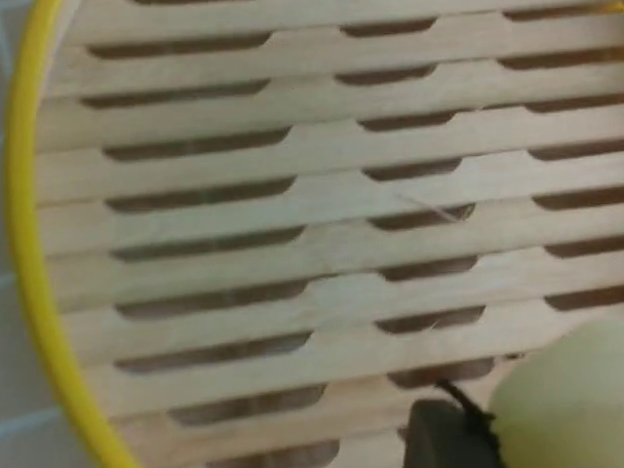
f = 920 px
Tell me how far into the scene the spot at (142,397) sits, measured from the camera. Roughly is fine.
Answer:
24 cm, roughly.
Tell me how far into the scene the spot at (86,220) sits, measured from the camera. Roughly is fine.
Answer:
24 cm, roughly.
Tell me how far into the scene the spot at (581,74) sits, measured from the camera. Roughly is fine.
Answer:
30 cm, roughly.
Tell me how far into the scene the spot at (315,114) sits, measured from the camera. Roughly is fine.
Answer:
27 cm, roughly.
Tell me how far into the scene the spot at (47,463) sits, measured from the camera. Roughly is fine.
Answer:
26 cm, roughly.
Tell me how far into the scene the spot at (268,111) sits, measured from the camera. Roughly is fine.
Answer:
27 cm, roughly.
